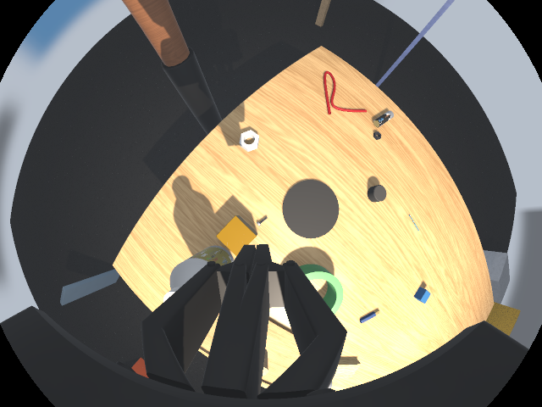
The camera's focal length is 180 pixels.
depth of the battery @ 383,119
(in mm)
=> Approximately 323 mm.
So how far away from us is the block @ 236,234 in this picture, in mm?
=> It's about 271 mm away.
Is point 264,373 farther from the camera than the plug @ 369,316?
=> Nope.
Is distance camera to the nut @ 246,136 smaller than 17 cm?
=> Nope.
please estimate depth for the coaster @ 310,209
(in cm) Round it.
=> 32 cm, roughly.
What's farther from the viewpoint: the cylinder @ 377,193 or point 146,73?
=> Point 146,73 is deeper.
